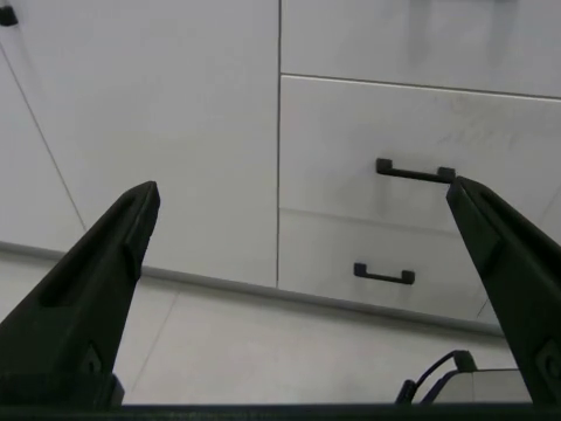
[request] If I'm looking through this camera, how far away is the spot at (338, 64)?
[A] 44 cm
[B] 15 cm
[C] 22 cm
[D] 31 cm
[reply] A
[request] What depth does the camera see the drawers at (444, 129) at?
[A] 14 cm
[B] 85 cm
[C] 46 cm
[D] 25 cm
[reply] C
[request] Does the spot at (173, 46) appear deeper in the image than the spot at (265, 312)?
[A] No
[B] Yes
[reply] A
[request] Along the viewing direction, how far away is the spot at (396, 214)?
[A] 28 cm
[B] 14 cm
[C] 56 cm
[reply] C
[request] How far into the scene is the spot at (133, 98), counting from the camera?
[A] 53 cm
[B] 118 cm
[C] 79 cm
[reply] A
[request] Estimate the camera's range to the spot at (68, 55).
[A] 108 cm
[B] 50 cm
[reply] B
[request] camera to the spot at (424, 38) distance pls
[A] 41 cm
[B] 86 cm
[reply] A
[request] Estimate, in the real 3D scene, the distance from the drawers at (444, 129) to the spot at (265, 312).
[A] 51 cm
[B] 35 cm
[C] 23 cm
[D] 77 cm
[reply] A
